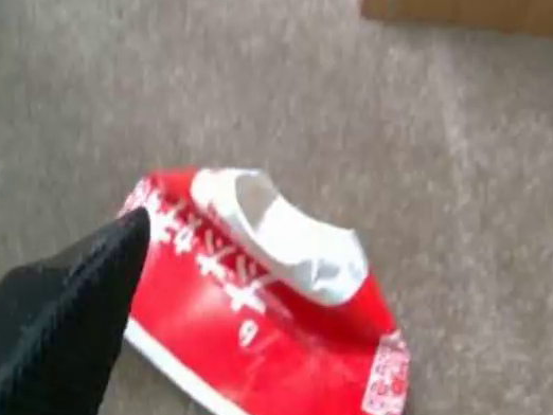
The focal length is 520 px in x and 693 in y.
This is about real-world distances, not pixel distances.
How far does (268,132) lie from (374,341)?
132 mm

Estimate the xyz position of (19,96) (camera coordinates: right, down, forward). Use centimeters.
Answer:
(-15.6, -5.1, 33.4)

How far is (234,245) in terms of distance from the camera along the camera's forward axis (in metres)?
0.26

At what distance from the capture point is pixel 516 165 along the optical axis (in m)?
0.33

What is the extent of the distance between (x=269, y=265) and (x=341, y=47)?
0.18m

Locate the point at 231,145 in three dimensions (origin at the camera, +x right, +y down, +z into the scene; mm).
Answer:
(-27, -29, 326)

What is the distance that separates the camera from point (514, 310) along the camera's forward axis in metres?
0.29

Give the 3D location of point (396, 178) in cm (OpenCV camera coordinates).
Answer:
(7.7, -1.4, 32.3)

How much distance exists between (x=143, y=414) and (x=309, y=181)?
0.450ft

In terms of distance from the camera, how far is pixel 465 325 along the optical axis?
28.7 centimetres

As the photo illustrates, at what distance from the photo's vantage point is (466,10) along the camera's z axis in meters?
0.37

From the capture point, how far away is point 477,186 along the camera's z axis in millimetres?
325

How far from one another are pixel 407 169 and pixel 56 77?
8.89 inches

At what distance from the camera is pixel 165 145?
0.32m

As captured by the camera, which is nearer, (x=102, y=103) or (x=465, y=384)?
(x=465, y=384)

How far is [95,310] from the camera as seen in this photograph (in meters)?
0.10

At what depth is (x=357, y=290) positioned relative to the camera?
0.758 feet

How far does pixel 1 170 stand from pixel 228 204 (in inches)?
6.09

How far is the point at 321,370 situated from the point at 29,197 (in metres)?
0.18

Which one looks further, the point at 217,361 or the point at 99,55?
the point at 99,55

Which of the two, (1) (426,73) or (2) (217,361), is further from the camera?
(1) (426,73)
